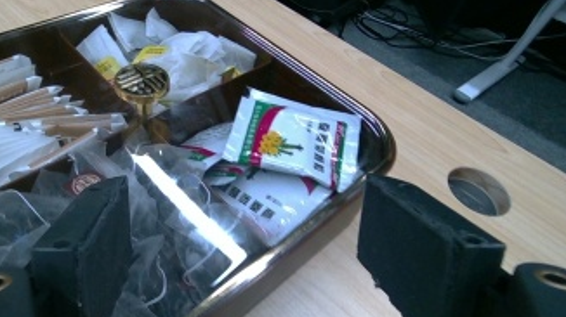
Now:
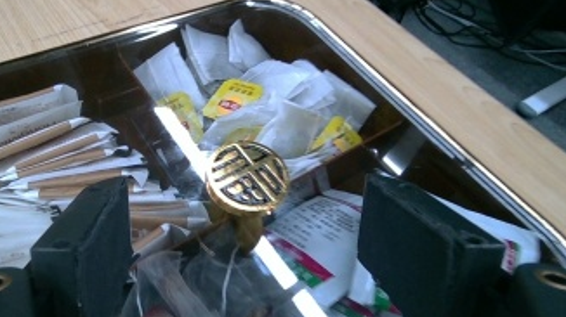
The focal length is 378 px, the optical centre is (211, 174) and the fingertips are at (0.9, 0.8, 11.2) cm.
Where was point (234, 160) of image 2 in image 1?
[133, 74]
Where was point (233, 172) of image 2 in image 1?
[132, 80]
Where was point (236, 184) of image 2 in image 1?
[134, 86]
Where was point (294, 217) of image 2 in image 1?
[201, 135]
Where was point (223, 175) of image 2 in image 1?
[125, 82]
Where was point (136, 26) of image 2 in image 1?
[71, 14]
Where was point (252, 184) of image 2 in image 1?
[145, 85]
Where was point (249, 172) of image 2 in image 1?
[143, 79]
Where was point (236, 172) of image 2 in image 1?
[134, 80]
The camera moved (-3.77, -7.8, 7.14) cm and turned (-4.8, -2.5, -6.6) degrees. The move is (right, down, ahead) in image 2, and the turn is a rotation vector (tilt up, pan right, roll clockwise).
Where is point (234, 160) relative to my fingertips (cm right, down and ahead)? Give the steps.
In image 1: (133, 74)
Lens distortion: small
With the camera's turn undone = (133, 74) rotated by (4.8, 2.5, 6.6) degrees = (162, 33)
Parallax in y = 33 - 160 = -127 px
Pixels from centre = 33 - 174 = -141 px
Depth = (focal length × move down - pixels from centre × move ahead) / parallax = (378 × (-7.8) - (-141) × 7.14) / (-127) = (-2948.4 - (-1006.74)) / (-127) = -1941.66 / (-127) = 15.3 cm
Right of the camera = (x - centre x) × depth / focal length = (234 - 211) × 15.3 / 378 = 0.9 cm
Down from the camera = (y - centre y) × depth / focal length = (160 - 174) × 15.3 / 378 = -0.6 cm
From the fingertips = (right, down, depth) - fingertips = (0.9, -0.6, 15.3) - (0.9, 0.8, 11.2) = (0.0, -1.4, 4.1) cm
If I closed now, would that point be between the fingertips? no
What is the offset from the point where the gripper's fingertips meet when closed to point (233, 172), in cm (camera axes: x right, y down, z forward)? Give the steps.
In image 1: (132, 80)
Lens distortion: small
With the camera's turn undone = (132, 80) rotated by (4.8, 2.5, 6.6) degrees = (161, 39)
Parallax in y = 39 - 172 = -133 px
Pixels from centre = 39 - 174 = -135 px
Depth = (focal length × move down - pixels from centre × move ahead) / parallax = (378 × (-7.8) - (-135) × 7.14) / (-133) = (-2948.4 - (-963.9)) / (-133) = -1984.5 / (-133) = 14.9 cm
Right of the camera = (x - centre x) × depth / focal length = (233 - 211) × 14.9 / 378 = 0.9 cm
Down from the camera = (y - centre y) × depth / focal length = (172 - 174) × 14.9 / 378 = -0.1 cm
From the fingertips = (right, down, depth) - fingertips = (0.9, -0.1, 14.9) - (0.9, 0.8, 11.2) = (0.0, -0.9, 3.7) cm
If I closed now, would that point be between the fingertips? no
